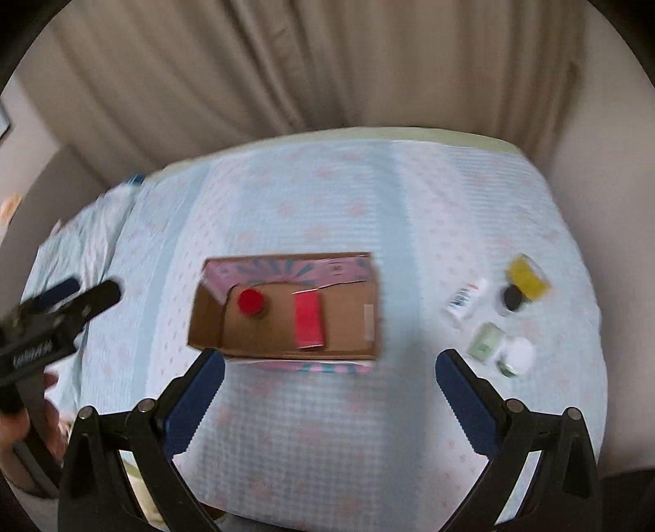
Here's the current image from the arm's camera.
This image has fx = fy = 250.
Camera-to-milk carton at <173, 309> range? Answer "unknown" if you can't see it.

unknown

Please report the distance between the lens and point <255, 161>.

24.9 inches

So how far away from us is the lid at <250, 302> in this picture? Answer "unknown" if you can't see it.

16.6 inches

